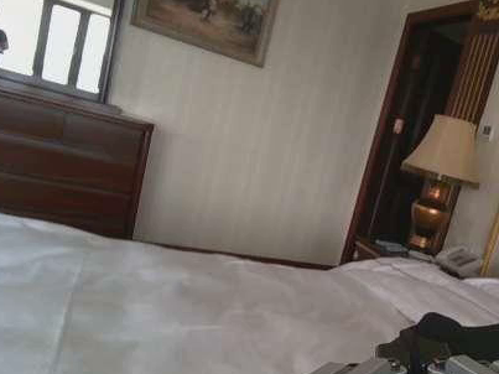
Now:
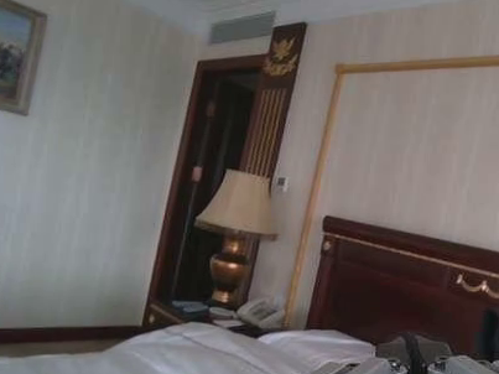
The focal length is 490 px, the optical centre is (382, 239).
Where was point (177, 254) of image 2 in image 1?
[375, 203]
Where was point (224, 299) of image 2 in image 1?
[422, 243]
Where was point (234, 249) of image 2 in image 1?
[436, 195]
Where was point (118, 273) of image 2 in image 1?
[323, 215]
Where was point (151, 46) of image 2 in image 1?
[367, 0]
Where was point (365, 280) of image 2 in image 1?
out of view
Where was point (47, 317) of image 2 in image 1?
[266, 248]
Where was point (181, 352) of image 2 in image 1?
[394, 279]
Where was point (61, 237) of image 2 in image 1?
[281, 178]
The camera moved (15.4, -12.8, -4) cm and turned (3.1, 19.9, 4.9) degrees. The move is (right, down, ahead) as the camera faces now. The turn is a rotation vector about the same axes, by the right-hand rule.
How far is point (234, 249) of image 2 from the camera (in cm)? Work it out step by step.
Match in image 1: (436, 195)
Lens distortion: small
Corrected for the turn = (436, 195) rotated by (-3.1, -19.9, -4.9) degrees = (261, 224)
Disparity in x = 261 - 234 = 27 px
Pixels from centre = 261 - 382 = -121 px
Depth = (focal length × move right - pixels from centre × move ahead) / disparity = (490 × 15.4 - (-121) × (-4)) / 27 = (7546 - 484) / 27 = 7062 / 27 = 261.6 cm
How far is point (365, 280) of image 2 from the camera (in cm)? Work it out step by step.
Match in image 1: out of view, so can't triangulate
Estimated depth ≈ 226.5 cm
